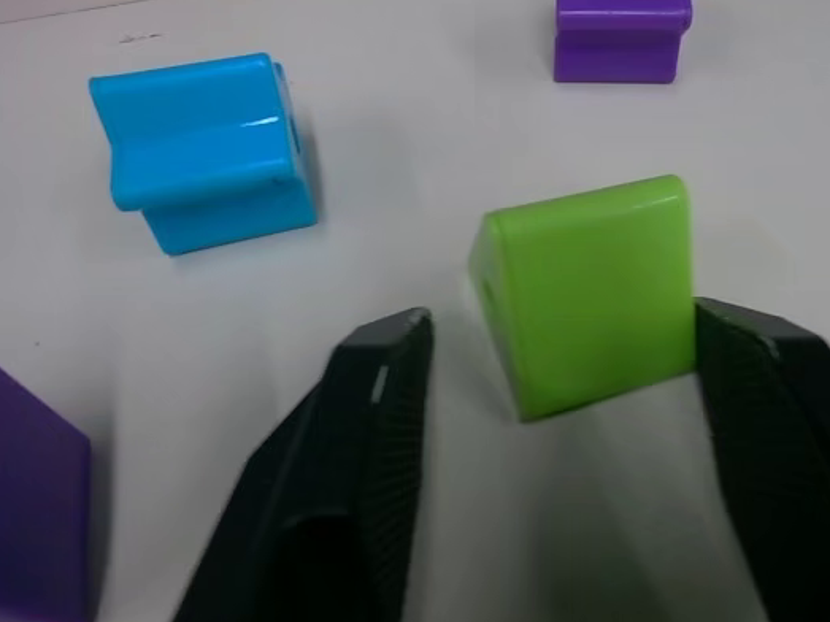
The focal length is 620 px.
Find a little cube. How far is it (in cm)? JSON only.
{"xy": [587, 294], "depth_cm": 9.2}
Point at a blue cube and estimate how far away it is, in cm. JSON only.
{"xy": [203, 151], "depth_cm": 11.0}
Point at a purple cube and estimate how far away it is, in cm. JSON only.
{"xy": [622, 2], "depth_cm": 13.9}
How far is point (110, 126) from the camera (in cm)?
10.8
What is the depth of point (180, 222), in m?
0.114
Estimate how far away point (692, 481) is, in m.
0.090
